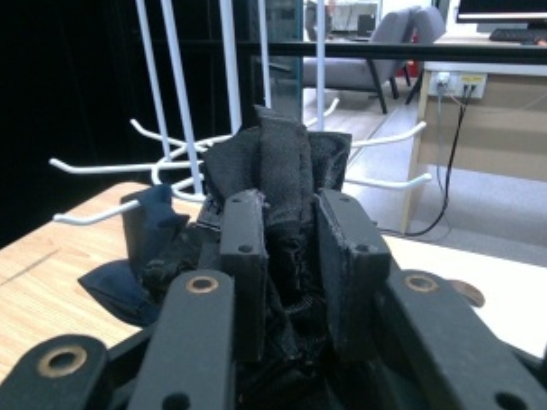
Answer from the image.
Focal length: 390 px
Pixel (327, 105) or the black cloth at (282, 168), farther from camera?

pixel (327, 105)

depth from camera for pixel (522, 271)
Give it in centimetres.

Around 45.0 cm.

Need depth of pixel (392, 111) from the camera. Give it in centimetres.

Its depth is about 326.3 cm.

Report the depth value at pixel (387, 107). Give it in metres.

Depth: 3.370 m.

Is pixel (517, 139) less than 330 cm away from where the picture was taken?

Yes.

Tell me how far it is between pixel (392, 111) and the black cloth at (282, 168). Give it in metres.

Around 3.387 m.

